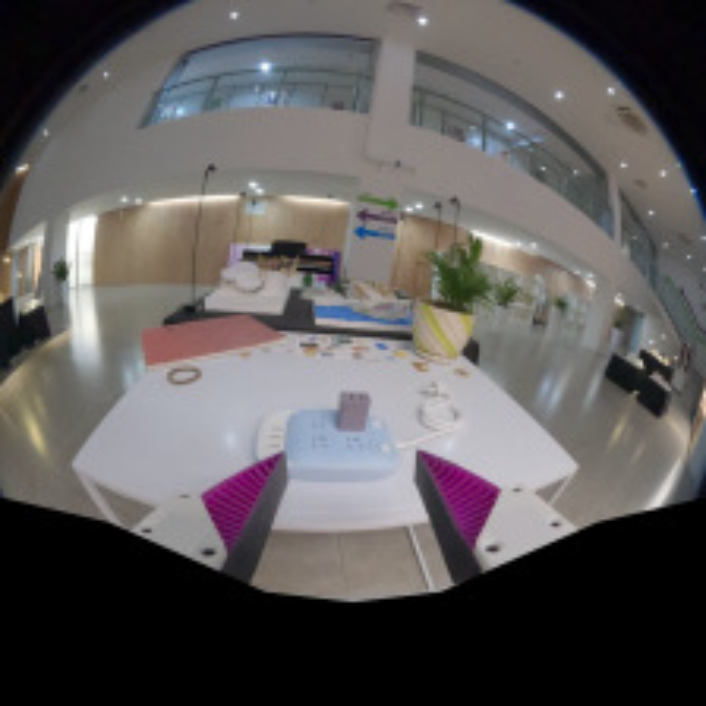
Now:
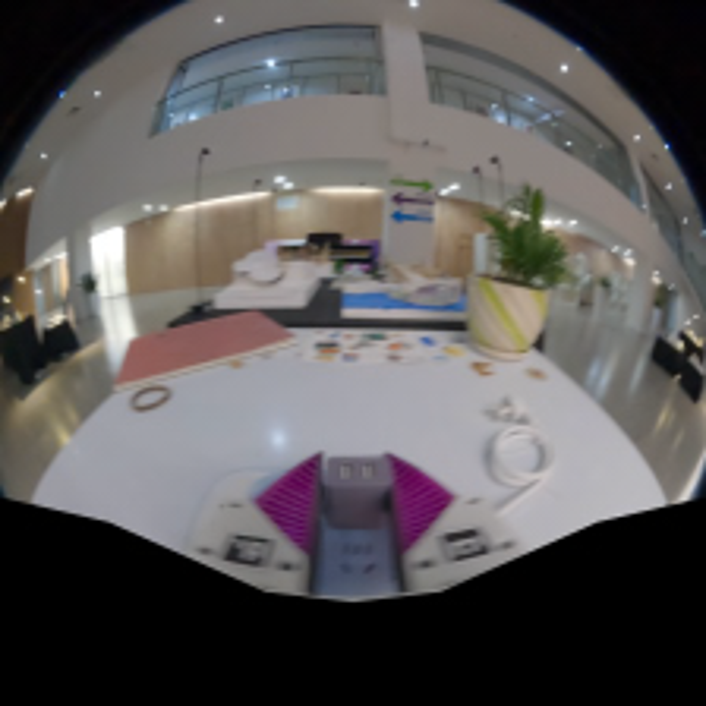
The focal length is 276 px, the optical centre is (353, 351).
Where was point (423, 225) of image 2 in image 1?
[385, 241]
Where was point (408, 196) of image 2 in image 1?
[373, 213]
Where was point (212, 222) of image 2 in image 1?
[182, 220]
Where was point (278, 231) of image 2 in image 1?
[245, 235]
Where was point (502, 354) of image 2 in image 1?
[437, 358]
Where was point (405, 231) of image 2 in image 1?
[366, 246]
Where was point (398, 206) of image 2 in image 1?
[362, 221]
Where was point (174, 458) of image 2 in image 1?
[221, 411]
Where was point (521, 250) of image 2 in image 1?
[456, 285]
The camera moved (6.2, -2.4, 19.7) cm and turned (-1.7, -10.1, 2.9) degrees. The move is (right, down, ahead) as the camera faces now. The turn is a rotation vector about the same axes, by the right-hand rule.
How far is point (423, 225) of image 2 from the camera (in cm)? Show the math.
Same point in image 1: (385, 241)
Lens distortion: too large to triangulate
Depth by eye: about 332.4 cm
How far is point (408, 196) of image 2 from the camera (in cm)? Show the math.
Same point in image 1: (373, 213)
Lens distortion: too large to triangulate
Depth by eye: about 317.9 cm
